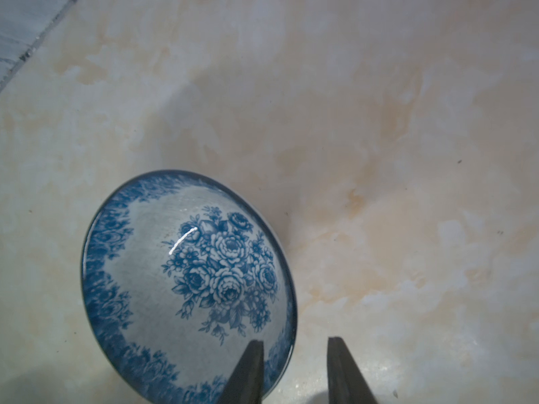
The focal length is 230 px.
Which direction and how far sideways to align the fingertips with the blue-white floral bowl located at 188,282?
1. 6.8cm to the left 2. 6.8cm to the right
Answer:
1. 6.8cm to the left
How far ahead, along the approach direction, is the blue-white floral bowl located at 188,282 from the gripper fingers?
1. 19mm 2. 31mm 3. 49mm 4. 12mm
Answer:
3. 49mm
